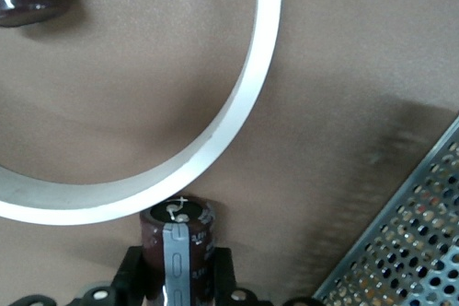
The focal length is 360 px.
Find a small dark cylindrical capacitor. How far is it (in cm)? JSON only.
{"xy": [177, 225], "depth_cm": 13.8}
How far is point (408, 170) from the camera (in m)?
0.150
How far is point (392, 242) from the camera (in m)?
0.142
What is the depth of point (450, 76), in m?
0.139
